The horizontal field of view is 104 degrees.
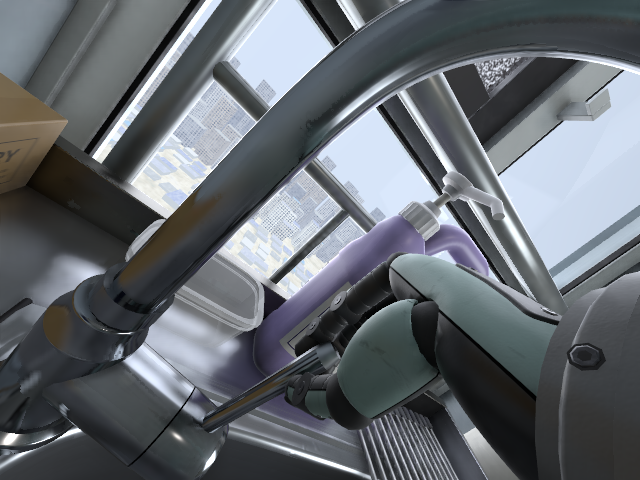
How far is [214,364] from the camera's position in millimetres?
242

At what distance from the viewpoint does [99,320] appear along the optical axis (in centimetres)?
10.8

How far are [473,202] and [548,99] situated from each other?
21.6cm

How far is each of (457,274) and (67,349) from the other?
0.155m

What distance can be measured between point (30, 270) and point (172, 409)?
0.161 metres

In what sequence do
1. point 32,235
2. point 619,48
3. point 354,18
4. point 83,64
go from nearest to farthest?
1. point 619,48
2. point 32,235
3. point 354,18
4. point 83,64

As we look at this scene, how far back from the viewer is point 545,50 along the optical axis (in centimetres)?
8.0

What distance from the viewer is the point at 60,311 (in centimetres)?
10.9

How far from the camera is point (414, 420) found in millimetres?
460

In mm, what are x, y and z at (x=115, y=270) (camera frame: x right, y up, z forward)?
(-93, -14, 114)

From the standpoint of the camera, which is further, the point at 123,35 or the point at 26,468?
the point at 123,35

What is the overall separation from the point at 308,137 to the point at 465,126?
334 millimetres

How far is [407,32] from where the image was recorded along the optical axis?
0.077m

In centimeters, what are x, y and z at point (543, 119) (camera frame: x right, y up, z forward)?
(38.1, 20.5, 42.9)

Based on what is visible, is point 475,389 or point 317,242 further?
point 317,242

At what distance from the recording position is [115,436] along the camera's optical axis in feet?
0.376

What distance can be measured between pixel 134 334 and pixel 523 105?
1.994 ft

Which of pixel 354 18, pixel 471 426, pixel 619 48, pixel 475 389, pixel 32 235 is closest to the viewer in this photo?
pixel 475 389

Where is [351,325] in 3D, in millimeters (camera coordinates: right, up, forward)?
(18, -49, 145)

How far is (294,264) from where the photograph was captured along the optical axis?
0.431 m

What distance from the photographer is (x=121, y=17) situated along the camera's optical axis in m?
0.289

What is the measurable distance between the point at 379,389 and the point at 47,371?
5.48 inches

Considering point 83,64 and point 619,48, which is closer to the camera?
point 619,48
